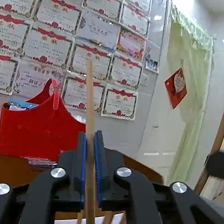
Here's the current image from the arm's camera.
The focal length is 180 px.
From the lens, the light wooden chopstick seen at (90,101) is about 6.1 inches away.
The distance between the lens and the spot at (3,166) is 22.3 inches.
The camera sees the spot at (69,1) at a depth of 34.7 inches.
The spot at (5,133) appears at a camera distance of 26.1 inches.
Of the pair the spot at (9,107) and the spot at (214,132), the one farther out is the spot at (214,132).
